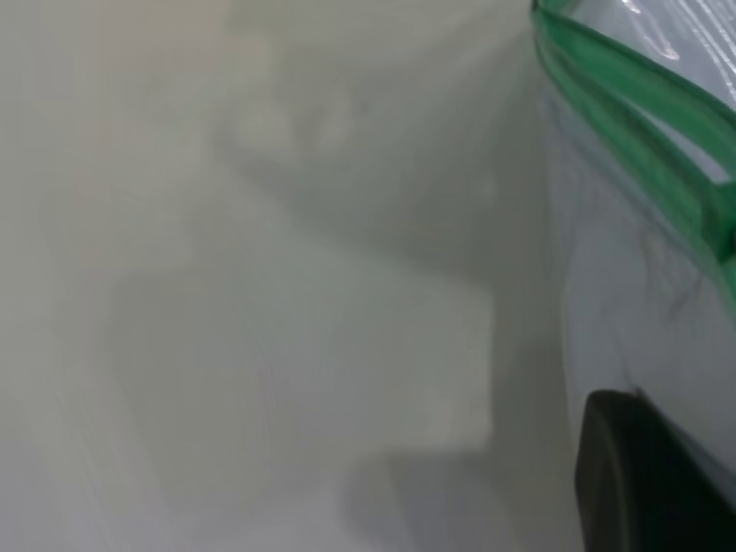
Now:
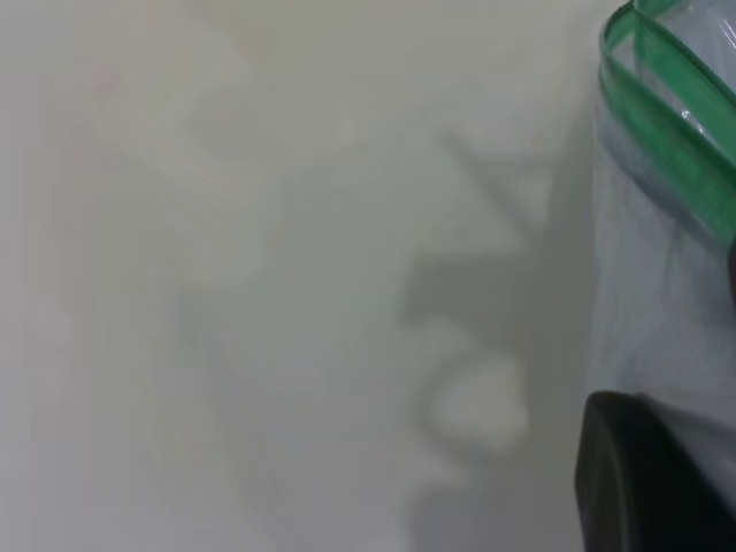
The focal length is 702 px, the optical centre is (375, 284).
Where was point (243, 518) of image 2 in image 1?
[133, 393]
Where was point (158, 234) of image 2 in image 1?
[42, 111]
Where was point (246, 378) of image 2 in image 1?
[137, 257]
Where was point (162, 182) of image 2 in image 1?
[47, 58]
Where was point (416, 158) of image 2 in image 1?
[317, 37]
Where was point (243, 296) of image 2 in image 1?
[134, 175]
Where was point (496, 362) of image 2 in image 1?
[392, 238]
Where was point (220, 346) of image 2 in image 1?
[109, 226]
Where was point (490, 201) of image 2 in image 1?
[390, 82]
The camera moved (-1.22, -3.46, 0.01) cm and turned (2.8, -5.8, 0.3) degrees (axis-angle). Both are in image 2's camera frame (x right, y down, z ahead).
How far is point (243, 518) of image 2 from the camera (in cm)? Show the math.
Match in image 1: (133, 393)
Lens distortion: small
Without the rotation = (133, 393) rotated by (-2.8, 5.8, -0.3) degrees = (209, 426)
Shift in y = 426 − 518 = -92 px
Pixels from centre = 426 − 284 = 142 px
Depth = (focal length × move down − pixels from centre × move ahead) / shift = (702 × (-3.46) − 142 × 0.01) / (-92) = (-2428.92 − 1.42) / (-92) = -2430.34 / (-92) = 26.4 cm
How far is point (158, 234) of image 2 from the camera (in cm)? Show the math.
Match in image 1: (42, 111)
Lens distortion: small
Without the rotation = (42, 111) rotated by (-2.8, 5.8, -0.3) degrees = (128, 155)
Shift in y = 155 − 234 = -79 px
Pixels from centre = 155 − 284 = -129 px
Depth = (focal length × move down − pixels from centre × move ahead) / shift = (702 × (-3.46) − (-129) × 0.01) / (-79) = (-2428.92 − (-1.29)) / (-79) = -2427.63 / (-79) = 30.7 cm
